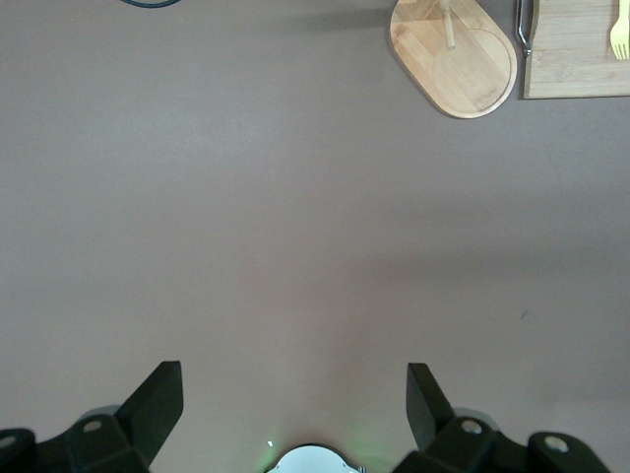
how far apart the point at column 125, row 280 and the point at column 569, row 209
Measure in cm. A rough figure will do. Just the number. 76
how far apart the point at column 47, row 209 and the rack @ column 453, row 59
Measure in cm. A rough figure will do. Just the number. 70
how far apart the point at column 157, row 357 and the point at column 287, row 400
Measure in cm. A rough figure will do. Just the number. 25
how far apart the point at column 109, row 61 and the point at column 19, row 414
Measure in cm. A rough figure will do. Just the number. 67
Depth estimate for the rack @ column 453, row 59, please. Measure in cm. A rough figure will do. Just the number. 57
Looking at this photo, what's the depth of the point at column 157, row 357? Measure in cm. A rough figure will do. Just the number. 69
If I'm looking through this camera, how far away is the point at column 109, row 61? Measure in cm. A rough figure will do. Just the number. 59
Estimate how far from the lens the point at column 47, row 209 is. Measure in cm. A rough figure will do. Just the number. 64
